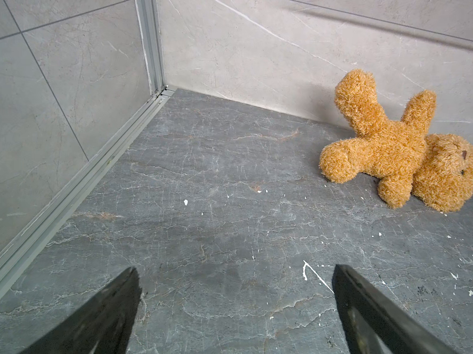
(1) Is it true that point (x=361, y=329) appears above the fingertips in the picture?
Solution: no
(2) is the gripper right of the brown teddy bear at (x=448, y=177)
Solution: no
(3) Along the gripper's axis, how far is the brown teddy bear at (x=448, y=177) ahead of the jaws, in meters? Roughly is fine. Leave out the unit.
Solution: 0.24
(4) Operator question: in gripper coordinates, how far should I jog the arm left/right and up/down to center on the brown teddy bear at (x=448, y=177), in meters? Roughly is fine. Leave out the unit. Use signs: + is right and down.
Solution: (0.37, 0.08)
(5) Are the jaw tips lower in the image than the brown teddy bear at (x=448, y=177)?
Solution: yes
